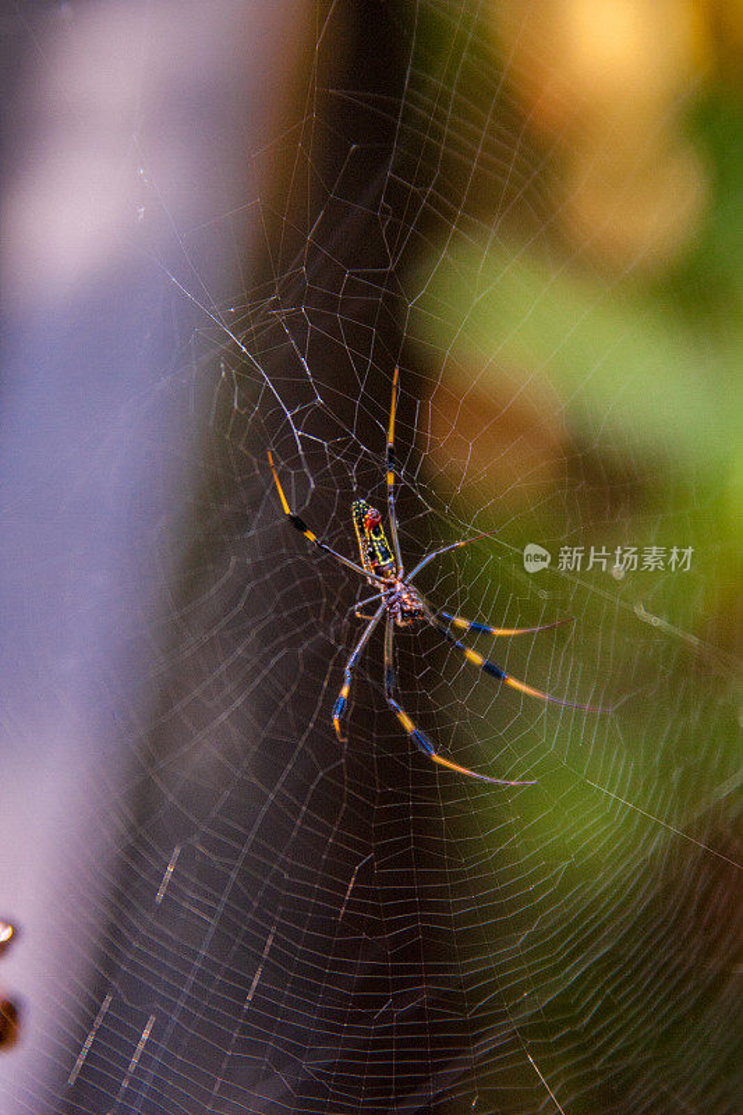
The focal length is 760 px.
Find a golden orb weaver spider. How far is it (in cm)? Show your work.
Location: (410, 606)
Endpoints: (268, 456), (510, 782)
Span in pixels = √((510 - 268)² + (782 - 456)²) = 406 px
True span ≈ 9.5 cm
Depth = focal length · true span / span in pixels = 760 · 9.5 / 406 = 17.8 cm
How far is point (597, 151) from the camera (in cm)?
12.5
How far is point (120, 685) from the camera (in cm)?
19.2
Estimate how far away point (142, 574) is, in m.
0.198
